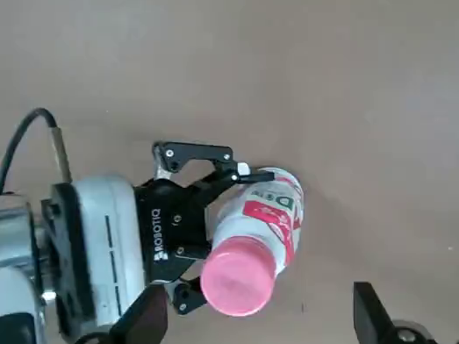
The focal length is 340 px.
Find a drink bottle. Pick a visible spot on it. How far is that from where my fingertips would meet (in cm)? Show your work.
Where the fingertips would meet: at (262, 287), depth: about 15.6 cm
Drink bottle: at (262, 229), depth: about 20.7 cm
Ahead = object depth - fingertip depth = 20.7 - 15.6 = 5.1 cm
Right of the fingertips: about -0.3 cm
Down from the fingertips: about -1.7 cm
Distance = sqrt(ahead^2 + right^2 + down^2) = sqrt(5.1^2 + (-0.3)^2 + (-1.7)^2) = 5.4 cm
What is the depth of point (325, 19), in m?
0.346
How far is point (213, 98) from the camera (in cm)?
36.7
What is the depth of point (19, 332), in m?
0.163
